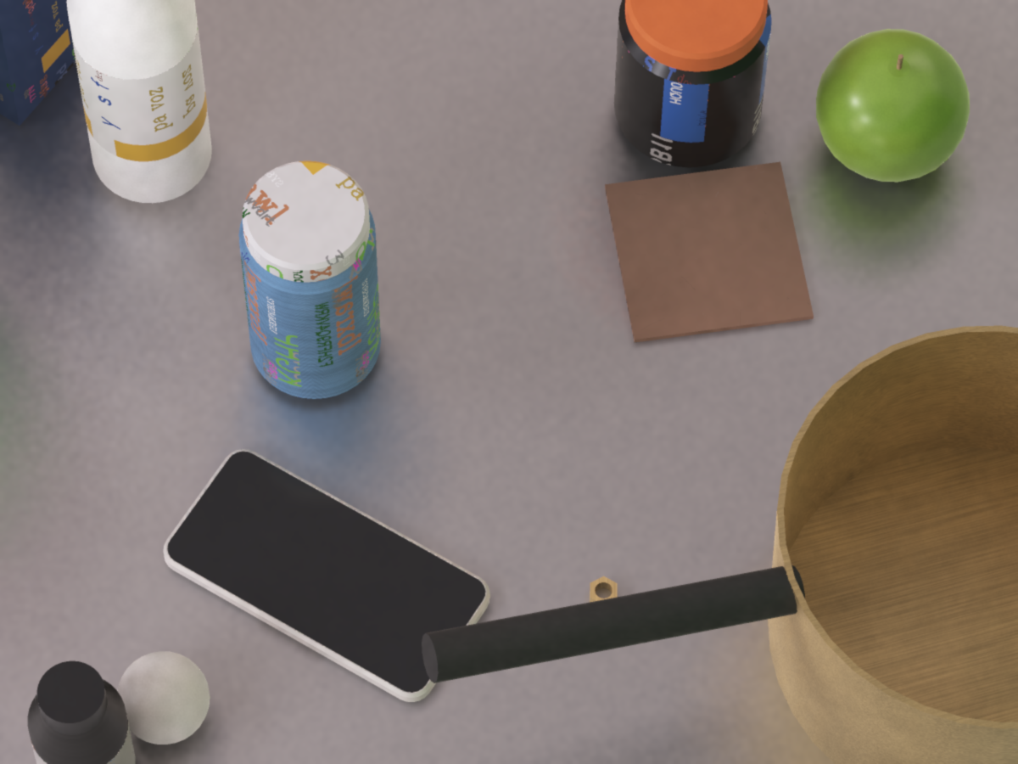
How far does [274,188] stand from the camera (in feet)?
6.09

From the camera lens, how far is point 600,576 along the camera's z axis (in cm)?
190.7

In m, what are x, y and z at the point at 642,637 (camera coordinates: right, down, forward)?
(0.059, 0.112, 1.761)

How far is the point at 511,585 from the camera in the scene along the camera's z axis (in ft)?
6.25

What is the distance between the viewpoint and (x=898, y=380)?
1.86 metres

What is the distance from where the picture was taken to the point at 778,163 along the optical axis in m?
2.01

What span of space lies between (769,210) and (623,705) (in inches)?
10.88

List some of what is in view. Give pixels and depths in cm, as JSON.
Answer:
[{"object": "bottle", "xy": [79, 718], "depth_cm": 176.7}, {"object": "phone", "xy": [322, 572], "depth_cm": 189.8}]

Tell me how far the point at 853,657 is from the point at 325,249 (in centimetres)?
31.3

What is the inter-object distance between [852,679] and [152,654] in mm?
326

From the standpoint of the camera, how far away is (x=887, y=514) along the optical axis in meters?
1.92

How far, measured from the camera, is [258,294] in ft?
6.14

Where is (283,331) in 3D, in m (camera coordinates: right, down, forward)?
(-0.106, -0.024, 1.889)

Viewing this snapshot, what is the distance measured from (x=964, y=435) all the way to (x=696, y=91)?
21.0 centimetres

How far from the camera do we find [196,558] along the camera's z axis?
1.90 meters
